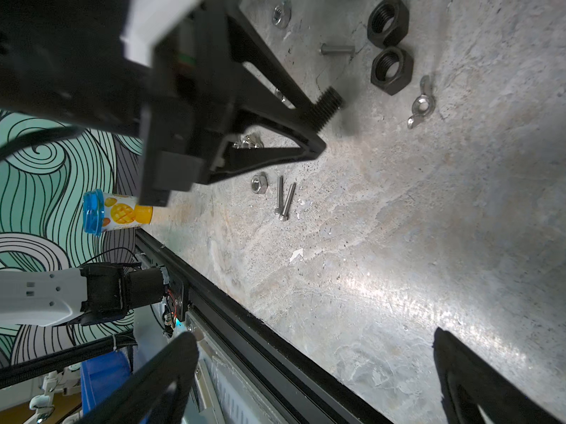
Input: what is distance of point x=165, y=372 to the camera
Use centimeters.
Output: Somewhere near 8.4 cm.
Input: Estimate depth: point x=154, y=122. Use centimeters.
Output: The depth is 9.0 cm.
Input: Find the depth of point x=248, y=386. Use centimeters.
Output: Close to 28.3 cm.
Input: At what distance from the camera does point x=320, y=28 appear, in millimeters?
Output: Somewhere near 205 mm.
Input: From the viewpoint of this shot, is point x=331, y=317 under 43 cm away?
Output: Yes.
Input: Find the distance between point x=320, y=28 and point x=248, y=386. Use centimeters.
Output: Just about 35.6 cm.
